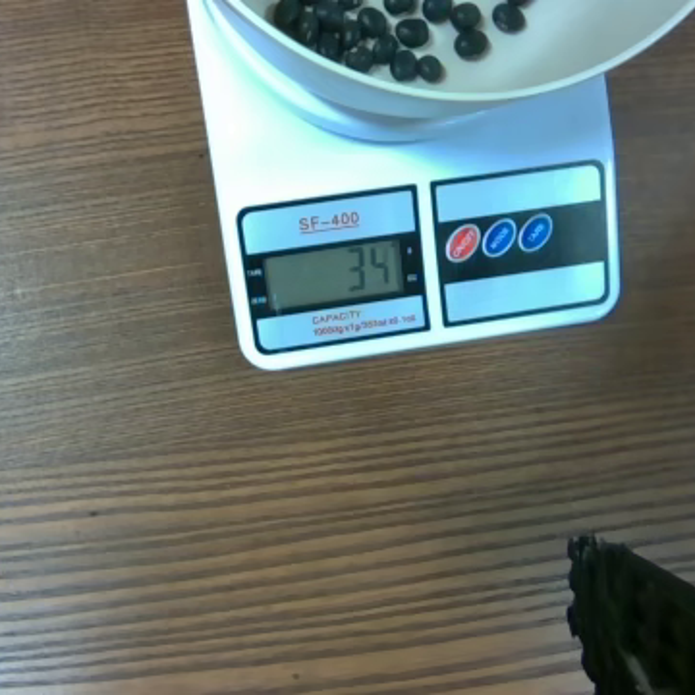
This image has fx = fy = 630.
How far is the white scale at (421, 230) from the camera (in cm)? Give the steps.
Real size: about 14.9 cm
Edges: (217, 187), (608, 129)
Size in the image = sqrt((608 - 217)^2 + (187 - 129)^2) = 395 px
Depth = focal length * real size / size in the image = 630 * 14.9 / 395 = 23.8 cm
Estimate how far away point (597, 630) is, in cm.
9.3
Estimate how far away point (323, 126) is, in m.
0.226
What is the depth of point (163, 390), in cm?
25.5
